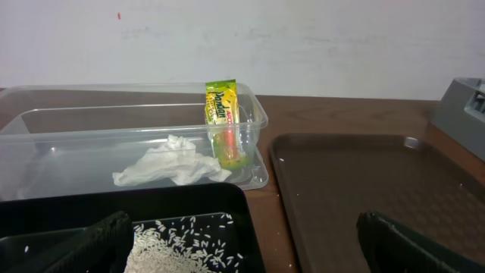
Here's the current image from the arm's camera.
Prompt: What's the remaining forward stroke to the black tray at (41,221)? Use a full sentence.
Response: Along where the gripper points, the separation between its tips and the black tray at (41,221) is 0.119 metres.

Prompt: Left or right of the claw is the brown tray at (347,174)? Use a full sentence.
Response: The lateral correction needed for the brown tray at (347,174) is to the right.

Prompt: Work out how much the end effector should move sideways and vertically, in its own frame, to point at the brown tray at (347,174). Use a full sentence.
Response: To line the gripper up with the brown tray at (347,174) in its own frame, it should move 0.156 metres to the right and 0.143 metres down.

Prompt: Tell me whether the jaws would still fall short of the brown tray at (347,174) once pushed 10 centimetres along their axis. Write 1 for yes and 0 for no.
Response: 1

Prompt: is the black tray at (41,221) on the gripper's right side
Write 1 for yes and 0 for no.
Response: 0

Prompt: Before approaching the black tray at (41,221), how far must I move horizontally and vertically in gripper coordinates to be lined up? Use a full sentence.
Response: The sideways and vertical offset from the gripper's axis to the black tray at (41,221) is 0.212 metres to the left and 0.119 metres down.

